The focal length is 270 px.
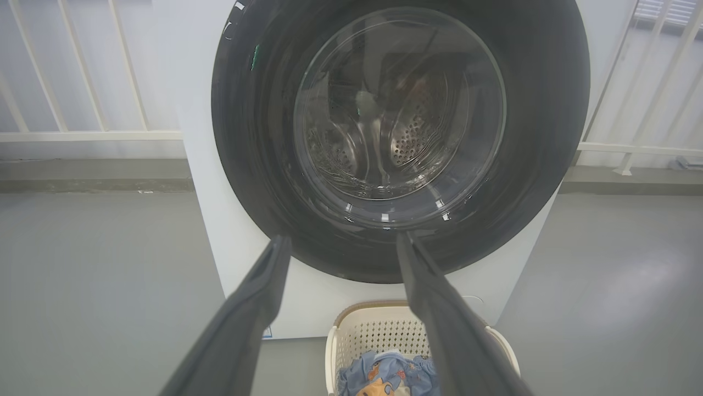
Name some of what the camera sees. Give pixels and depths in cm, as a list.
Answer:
- perforated drum (409,138): 42.9 cm

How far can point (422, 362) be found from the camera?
1.710ft

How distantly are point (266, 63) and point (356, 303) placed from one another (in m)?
0.43

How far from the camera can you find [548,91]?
339 mm

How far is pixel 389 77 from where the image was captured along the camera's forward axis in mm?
374

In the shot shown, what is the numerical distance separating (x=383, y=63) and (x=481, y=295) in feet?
1.60

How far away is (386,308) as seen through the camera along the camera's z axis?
21.12 inches

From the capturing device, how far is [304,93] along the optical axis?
0.36 metres

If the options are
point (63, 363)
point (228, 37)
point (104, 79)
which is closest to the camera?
point (228, 37)

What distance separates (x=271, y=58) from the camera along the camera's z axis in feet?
1.02

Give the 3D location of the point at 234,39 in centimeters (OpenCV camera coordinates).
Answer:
(-13.0, -18.9, 28.9)

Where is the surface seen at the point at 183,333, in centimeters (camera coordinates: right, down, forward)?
(-38.8, 27.5, 60.7)

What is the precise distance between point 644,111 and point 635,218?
0.65 metres

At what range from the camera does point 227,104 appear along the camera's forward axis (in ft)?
1.06

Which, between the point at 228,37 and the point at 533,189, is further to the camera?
the point at 533,189

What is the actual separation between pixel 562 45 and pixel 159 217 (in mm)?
1260

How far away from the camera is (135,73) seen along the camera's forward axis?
1.08m

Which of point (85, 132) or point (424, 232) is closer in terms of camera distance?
point (424, 232)
